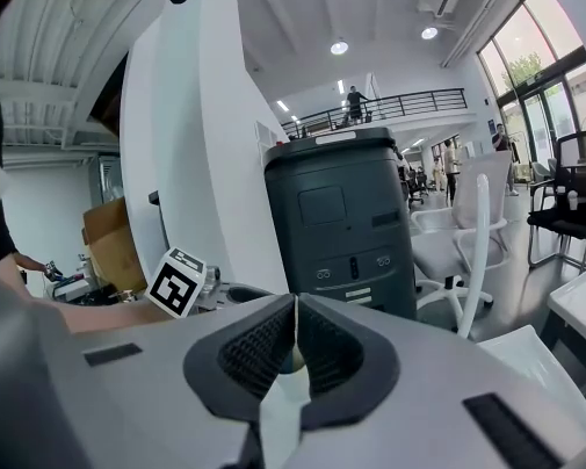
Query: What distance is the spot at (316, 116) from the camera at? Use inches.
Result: ~196.0 inches
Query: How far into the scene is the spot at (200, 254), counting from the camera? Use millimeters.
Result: ~383 millimeters
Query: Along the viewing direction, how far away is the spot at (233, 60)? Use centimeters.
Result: ~38.2 centimeters
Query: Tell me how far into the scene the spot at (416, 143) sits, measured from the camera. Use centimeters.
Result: ~459.2 centimeters
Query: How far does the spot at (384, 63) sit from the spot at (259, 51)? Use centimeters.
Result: ~376.3 centimeters
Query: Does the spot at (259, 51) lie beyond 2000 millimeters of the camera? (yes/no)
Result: yes
